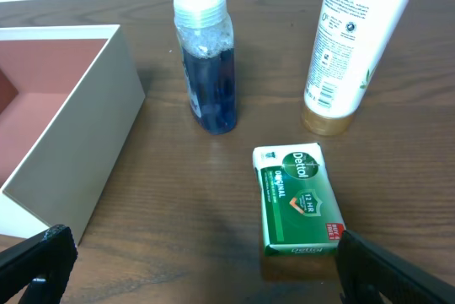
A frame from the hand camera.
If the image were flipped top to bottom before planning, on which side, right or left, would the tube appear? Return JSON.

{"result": "right"}

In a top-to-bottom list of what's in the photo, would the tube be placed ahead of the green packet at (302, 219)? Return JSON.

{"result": "yes"}

